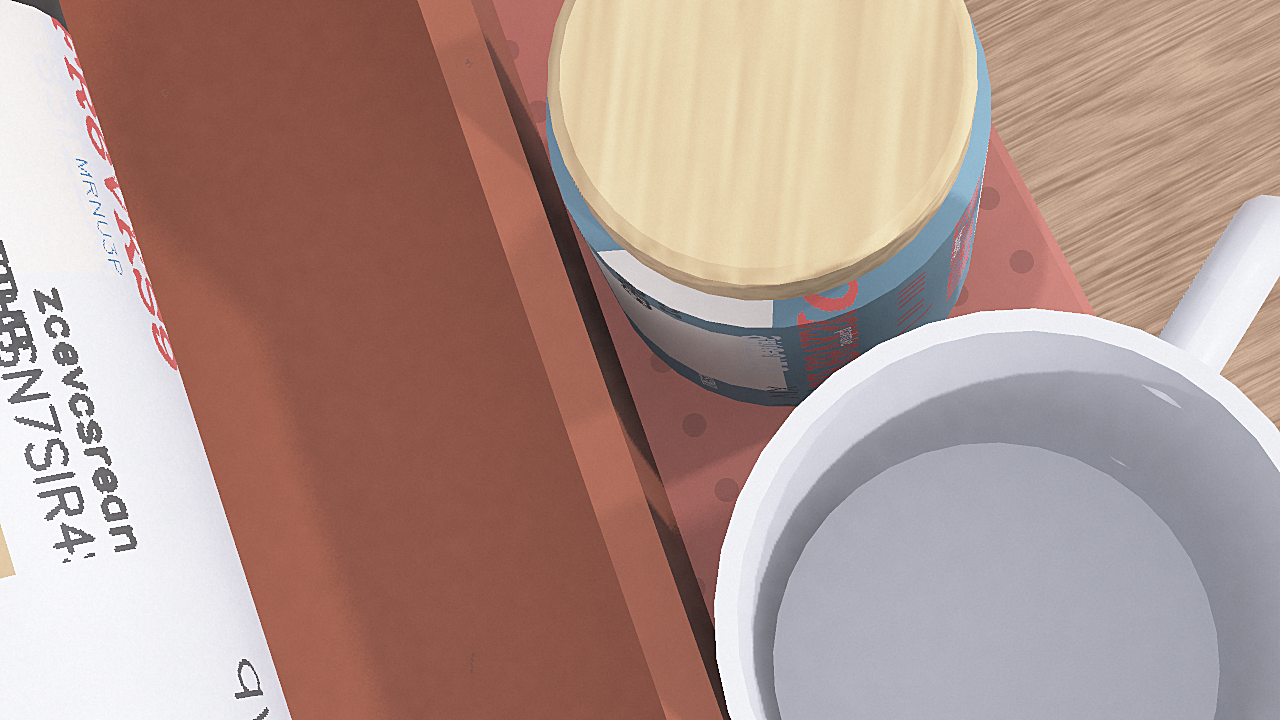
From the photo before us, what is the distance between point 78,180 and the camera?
1.147ft

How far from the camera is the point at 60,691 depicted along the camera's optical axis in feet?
1.03

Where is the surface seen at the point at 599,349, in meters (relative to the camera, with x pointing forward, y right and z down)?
(0.391, -0.006, -0.002)

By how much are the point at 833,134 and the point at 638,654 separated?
0.12 m

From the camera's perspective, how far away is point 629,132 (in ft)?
1.15

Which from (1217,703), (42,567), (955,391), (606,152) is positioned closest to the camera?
(42,567)

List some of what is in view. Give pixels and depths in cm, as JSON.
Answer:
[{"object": "jar", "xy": [771, 175], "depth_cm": 34.9}]

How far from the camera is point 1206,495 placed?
382mm

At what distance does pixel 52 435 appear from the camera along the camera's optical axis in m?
0.33

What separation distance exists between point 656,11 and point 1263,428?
4.03 inches

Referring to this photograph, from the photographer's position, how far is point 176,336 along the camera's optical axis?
17.90 inches

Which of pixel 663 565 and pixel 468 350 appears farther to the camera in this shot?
pixel 468 350

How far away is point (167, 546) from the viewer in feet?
1.10

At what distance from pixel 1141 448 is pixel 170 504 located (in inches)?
6.00

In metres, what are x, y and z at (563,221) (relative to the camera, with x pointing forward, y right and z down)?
(0.427, -0.013, -0.024)

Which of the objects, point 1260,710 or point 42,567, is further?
point 1260,710

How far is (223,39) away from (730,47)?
14.4 cm

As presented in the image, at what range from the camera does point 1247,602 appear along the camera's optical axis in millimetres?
387
